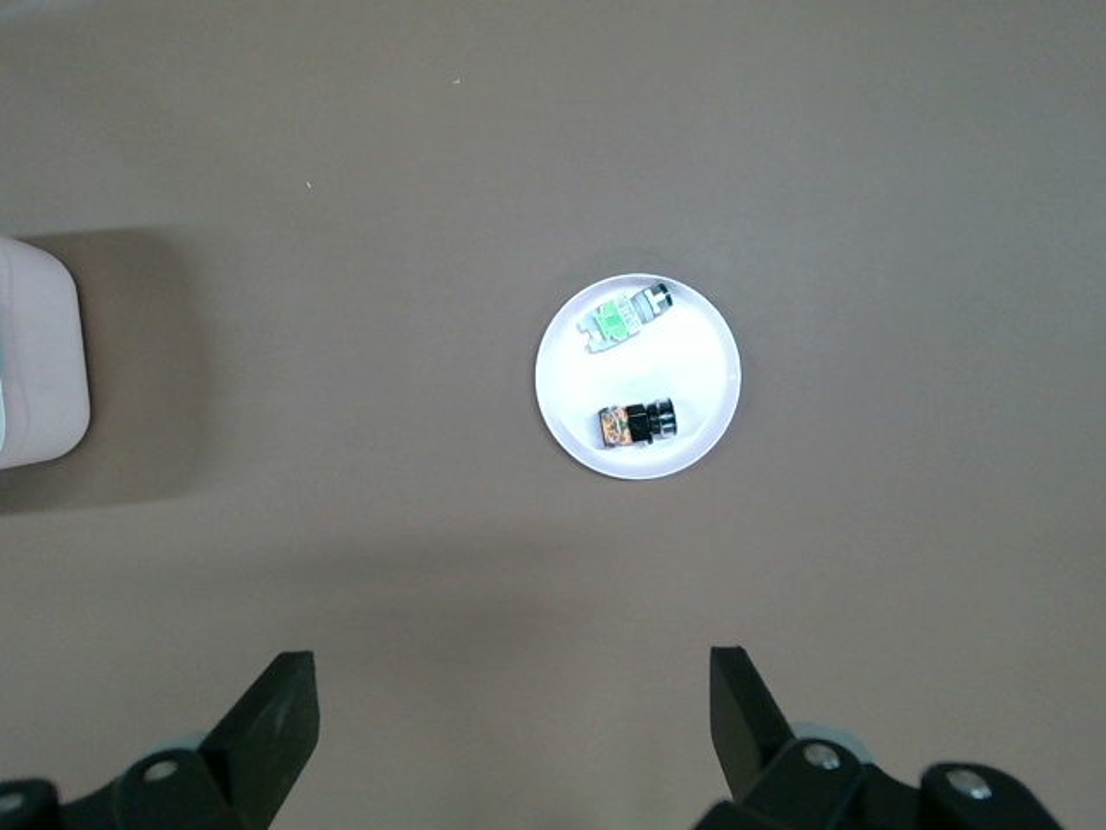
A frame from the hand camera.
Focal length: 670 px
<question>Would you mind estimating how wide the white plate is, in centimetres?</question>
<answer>18.4</answer>
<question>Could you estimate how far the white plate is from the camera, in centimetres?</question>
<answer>61.3</answer>
